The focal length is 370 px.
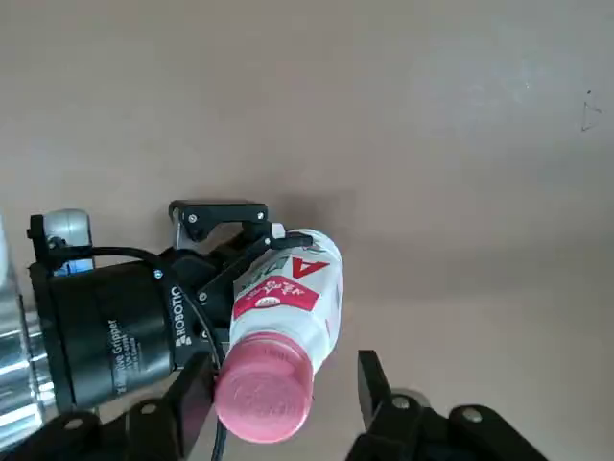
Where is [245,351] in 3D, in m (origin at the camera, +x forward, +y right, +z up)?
(0.158, -0.027, -0.051)

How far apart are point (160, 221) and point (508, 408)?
377 mm

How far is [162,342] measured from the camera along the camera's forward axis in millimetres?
204

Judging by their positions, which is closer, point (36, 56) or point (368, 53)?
point (368, 53)

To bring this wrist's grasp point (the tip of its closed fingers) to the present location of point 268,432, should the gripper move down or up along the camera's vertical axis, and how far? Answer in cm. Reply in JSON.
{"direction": "down", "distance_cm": 2.8}

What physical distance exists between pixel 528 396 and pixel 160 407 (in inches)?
14.46

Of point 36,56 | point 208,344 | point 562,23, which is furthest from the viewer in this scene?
point 36,56

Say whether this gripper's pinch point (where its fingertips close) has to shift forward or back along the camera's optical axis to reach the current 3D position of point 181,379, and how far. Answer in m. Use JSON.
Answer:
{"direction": "back", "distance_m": 0.034}

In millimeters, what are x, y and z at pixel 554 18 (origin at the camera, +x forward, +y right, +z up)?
(290, 193, 167)

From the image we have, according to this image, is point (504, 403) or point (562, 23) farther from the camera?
point (504, 403)

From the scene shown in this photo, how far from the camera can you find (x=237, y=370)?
0.15 m

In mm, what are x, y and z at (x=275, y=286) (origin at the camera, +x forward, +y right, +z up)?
(205, -18, -30)

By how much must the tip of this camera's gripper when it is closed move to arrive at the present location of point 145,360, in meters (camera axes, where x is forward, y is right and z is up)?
(0.041, -0.078, -0.014)

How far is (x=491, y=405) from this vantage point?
13.99 inches

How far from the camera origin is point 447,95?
0.31m

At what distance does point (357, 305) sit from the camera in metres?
0.35

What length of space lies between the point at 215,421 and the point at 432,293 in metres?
0.26

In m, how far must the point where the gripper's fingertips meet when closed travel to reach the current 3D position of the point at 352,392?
0.24

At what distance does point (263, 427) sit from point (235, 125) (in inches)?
9.80

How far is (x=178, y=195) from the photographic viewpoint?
0.34 meters

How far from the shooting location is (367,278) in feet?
1.12

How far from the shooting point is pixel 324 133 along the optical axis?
1.049ft

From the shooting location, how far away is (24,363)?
165mm

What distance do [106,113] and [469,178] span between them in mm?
326

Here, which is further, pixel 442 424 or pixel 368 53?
pixel 368 53

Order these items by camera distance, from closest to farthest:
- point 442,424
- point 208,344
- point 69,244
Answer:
point 442,424, point 208,344, point 69,244

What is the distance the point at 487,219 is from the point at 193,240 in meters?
0.25
